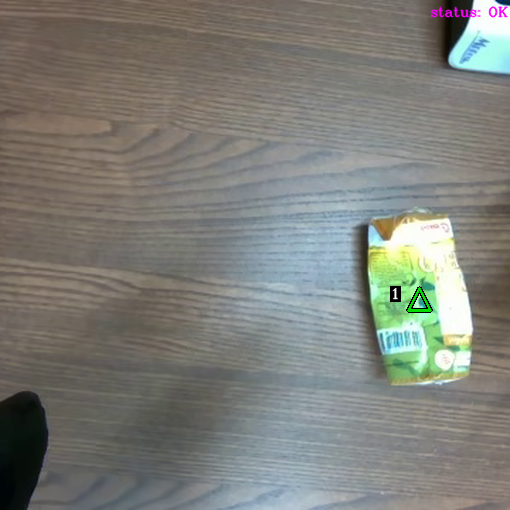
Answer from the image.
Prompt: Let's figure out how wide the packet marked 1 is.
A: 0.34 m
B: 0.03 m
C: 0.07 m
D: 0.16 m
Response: C

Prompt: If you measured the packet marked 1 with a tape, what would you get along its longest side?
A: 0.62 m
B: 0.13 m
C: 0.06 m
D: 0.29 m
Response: B

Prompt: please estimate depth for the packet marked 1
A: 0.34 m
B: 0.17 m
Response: A

